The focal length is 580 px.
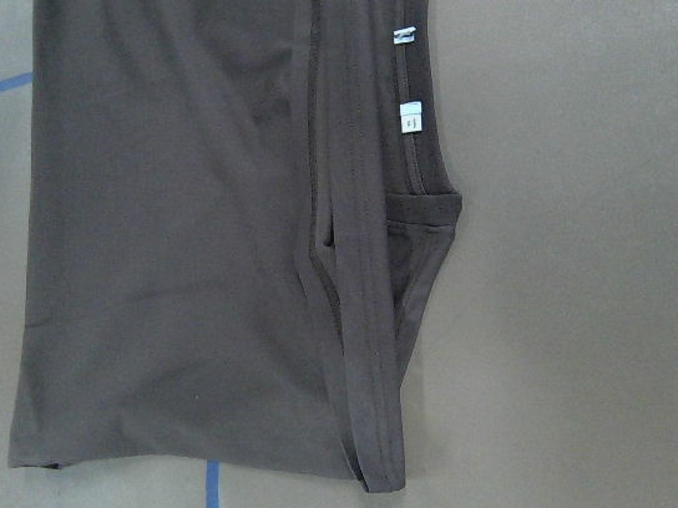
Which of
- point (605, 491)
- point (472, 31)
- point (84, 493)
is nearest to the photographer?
point (605, 491)

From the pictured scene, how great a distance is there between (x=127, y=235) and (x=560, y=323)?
305 millimetres

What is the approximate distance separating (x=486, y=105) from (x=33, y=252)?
1.212 feet

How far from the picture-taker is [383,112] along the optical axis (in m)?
0.363

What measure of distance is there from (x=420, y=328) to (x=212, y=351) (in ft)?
0.473

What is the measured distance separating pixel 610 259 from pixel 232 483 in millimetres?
264

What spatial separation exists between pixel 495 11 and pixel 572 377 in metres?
0.214

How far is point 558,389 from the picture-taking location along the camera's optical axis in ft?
0.994

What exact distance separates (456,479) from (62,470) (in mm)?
294

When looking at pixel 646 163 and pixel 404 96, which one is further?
pixel 404 96

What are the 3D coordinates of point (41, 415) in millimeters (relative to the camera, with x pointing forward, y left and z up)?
(440, 229, -124)

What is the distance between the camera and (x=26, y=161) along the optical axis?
0.485 metres

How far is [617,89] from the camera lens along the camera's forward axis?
31.1 cm

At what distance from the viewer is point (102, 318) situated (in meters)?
0.427

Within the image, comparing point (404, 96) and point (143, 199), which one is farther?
point (143, 199)

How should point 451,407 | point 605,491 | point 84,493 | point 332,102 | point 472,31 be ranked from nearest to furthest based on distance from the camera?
1. point 605,491
2. point 451,407
3. point 472,31
4. point 332,102
5. point 84,493

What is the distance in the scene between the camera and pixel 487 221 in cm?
32.8

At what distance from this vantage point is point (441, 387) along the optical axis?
32.6 centimetres

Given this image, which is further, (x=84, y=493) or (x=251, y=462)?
(x=84, y=493)

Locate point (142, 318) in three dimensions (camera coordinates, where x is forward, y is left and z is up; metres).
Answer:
(0.413, 0.141, -0.046)

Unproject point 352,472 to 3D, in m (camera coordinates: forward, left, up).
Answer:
(0.339, -0.008, -0.129)

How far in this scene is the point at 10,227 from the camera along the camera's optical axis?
481 mm

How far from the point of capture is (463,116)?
342mm
